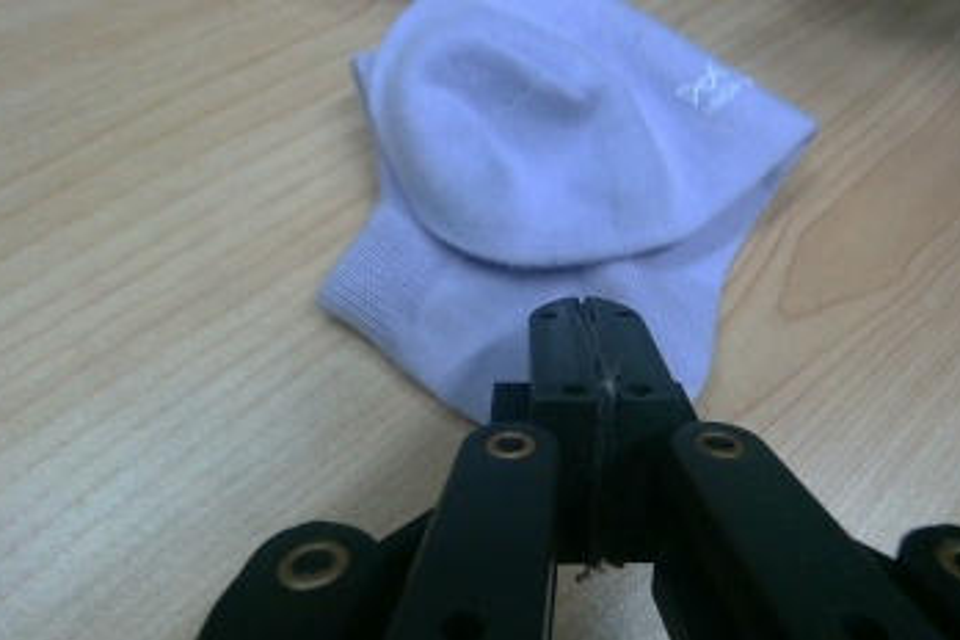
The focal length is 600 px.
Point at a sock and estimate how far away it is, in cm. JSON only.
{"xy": [583, 172], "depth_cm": 12.1}
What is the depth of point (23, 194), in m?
0.122
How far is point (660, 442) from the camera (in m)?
0.074
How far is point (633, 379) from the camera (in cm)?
7.8
